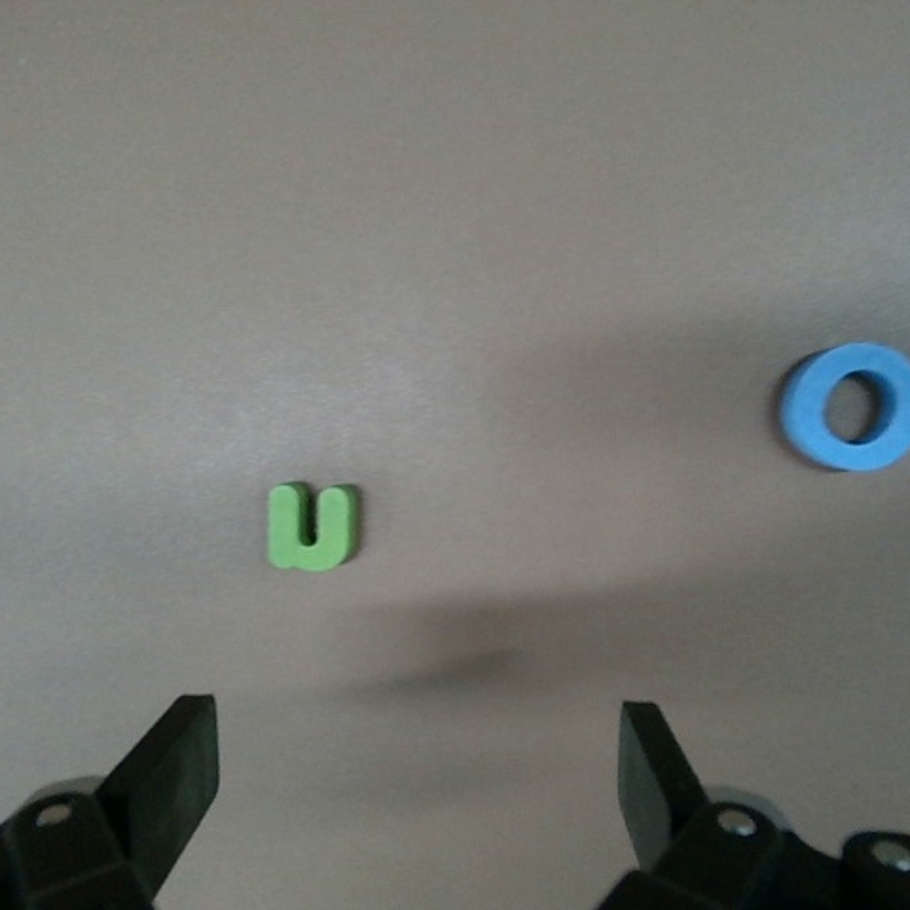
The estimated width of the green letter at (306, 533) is 2.6 centimetres.
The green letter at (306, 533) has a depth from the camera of 21.1 centimetres.
